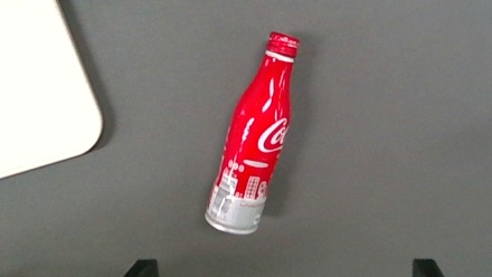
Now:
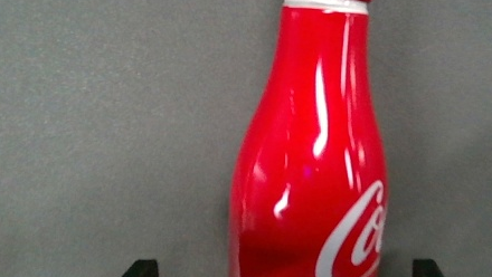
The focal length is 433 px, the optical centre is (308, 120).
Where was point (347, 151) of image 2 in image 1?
[276, 108]
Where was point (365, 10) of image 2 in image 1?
[292, 60]
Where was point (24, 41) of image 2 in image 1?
[157, 39]
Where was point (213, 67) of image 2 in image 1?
[231, 65]
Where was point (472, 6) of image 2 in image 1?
[335, 63]
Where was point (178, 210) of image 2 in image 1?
[204, 119]
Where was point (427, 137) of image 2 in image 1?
[309, 109]
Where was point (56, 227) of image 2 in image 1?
[151, 117]
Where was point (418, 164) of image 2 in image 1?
[304, 119]
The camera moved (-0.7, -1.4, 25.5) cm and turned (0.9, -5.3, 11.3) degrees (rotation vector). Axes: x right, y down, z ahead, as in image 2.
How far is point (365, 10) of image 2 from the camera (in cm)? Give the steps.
In image 1: (292, 60)
Lens distortion: small
Corrected for the turn = (292, 60) rotated by (-0.9, 5.3, -11.3) degrees = (321, 67)
Disparity in y = 67 - 10 = 57 px
Pixels from centre = 67 - 120 = -53 px
Depth = (focal length · move down - pixels from centre · move ahead) / disparity = (433 · (-1.4) - (-53) · 25.5) / 57 = (-606.2 - (-1351.5)) / 57 = 745.3 / 57 = 13.1 cm
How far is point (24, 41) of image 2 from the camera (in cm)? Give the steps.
In image 1: (157, 39)
Lens distortion: small
Corrected for the turn = (157, 39) rotated by (-0.9, 5.3, -11.3) degrees = (189, 74)
Disparity in x = 189 - 24 = 165 px
Pixels from centre = 189 - 308 = -119 px
Depth = (focal length · move right - pixels from centre · move ahead) / disparity = (433 · (-0.7) - (-119) · 25.5) / 165 = (-303.1 - (-3034.5)) / 165 = 2731.4 / 165 = 16.6 cm
